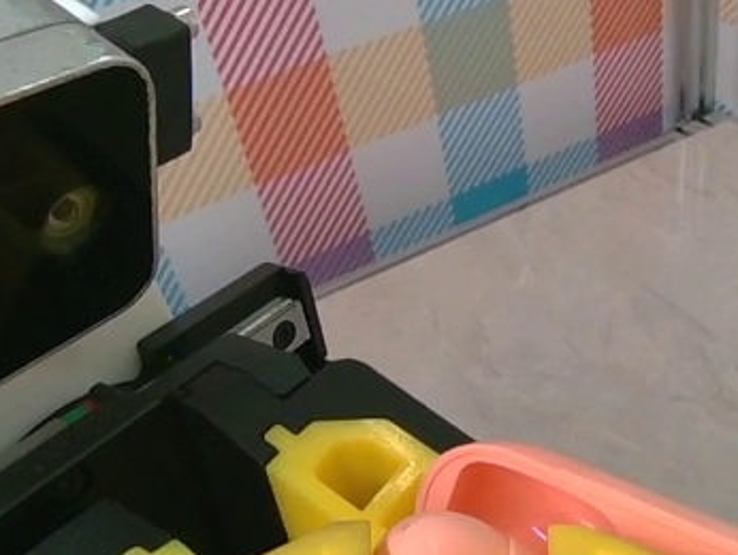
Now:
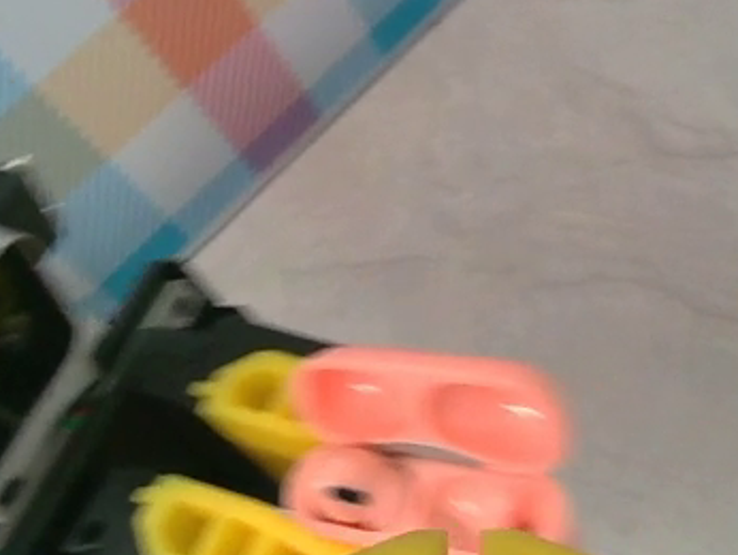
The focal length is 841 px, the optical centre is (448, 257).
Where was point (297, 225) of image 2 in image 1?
hidden
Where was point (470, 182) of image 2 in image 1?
[512, 369]
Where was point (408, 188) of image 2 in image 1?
[445, 355]
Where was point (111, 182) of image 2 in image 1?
hidden
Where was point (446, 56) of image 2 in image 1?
[522, 241]
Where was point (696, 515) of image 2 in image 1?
out of view
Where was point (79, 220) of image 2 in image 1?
hidden
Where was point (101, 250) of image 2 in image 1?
hidden
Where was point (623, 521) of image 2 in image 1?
out of view
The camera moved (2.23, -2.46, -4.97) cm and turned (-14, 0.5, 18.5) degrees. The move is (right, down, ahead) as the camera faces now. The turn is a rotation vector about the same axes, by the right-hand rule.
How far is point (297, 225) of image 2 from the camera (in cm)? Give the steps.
In image 1: hidden, so can't triangulate
Estimated depth ≈ 68.1 cm
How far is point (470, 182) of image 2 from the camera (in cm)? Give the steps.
In image 1: (512, 369)
Lens distortion: small
With the camera's turn undone = (512, 369) rotated by (14, -0.5, -18.5) degrees = (504, 141)
Parallax in y = 141 − 182 = -41 px
Pixels from centre = 141 − 257 = -116 px
Depth = (focal length × move down − pixels from centre × move ahead) / parallax = (841 × (-2.46) − (-116) × (-4.97)) / (-41) = (-2068.86 − 576.52) / (-41) = -2645.38 / (-41) = 64.5 cm
